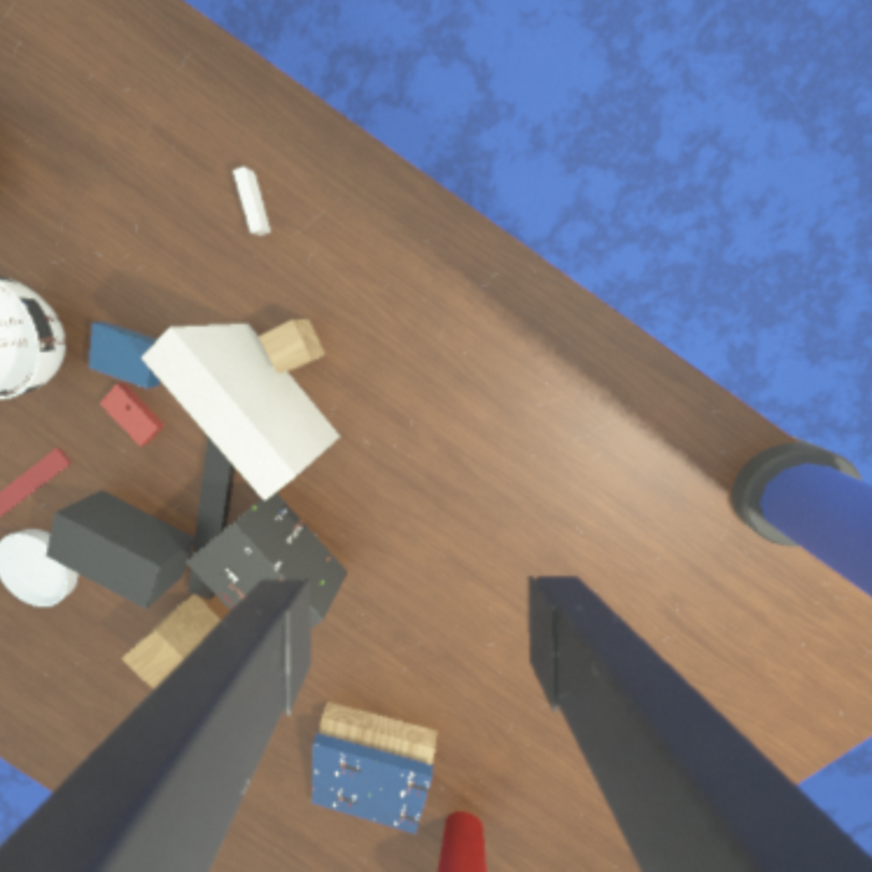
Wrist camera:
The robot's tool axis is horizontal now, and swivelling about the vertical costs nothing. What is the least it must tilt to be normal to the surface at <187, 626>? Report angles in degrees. 0
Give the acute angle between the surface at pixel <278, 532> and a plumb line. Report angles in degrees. 0
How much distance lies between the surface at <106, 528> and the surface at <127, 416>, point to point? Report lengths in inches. 4.7
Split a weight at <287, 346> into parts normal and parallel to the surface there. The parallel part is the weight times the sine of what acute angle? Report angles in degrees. 1
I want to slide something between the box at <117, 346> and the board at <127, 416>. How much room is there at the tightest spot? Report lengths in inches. 0.4
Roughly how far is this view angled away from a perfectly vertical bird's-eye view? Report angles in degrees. 17
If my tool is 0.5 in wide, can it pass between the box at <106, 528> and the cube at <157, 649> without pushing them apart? yes
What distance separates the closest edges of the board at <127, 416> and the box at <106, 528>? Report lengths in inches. 3.2
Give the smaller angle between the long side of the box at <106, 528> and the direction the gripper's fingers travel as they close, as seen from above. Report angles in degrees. 26
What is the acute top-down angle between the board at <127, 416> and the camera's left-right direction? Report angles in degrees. 50
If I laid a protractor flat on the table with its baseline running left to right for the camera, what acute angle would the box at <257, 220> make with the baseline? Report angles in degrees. 78
